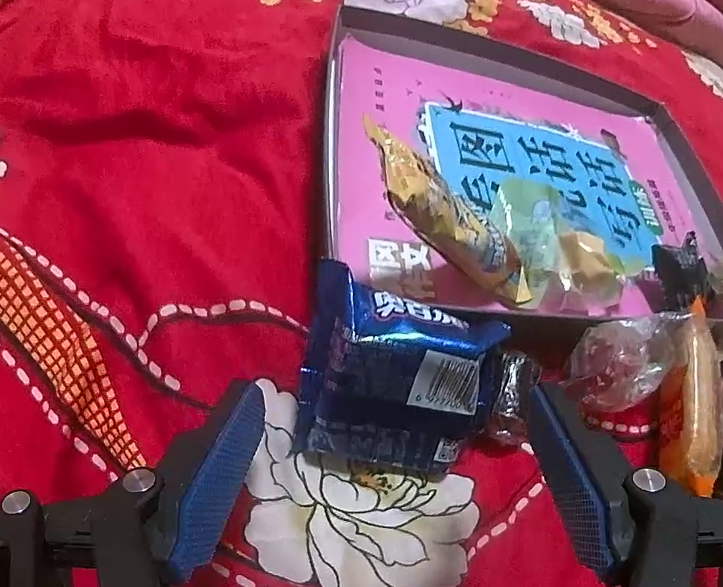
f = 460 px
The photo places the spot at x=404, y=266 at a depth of 21.2 cm.
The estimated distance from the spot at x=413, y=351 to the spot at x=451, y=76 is 24.0 cm.
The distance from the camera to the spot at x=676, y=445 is 16.5 cm.
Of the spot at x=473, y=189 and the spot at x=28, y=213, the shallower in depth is the spot at x=28, y=213.
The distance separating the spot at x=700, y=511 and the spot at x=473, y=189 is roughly 21.3 cm.
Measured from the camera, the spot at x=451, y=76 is 30.3 cm away.
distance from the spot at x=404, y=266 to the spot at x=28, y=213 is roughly 18.3 cm
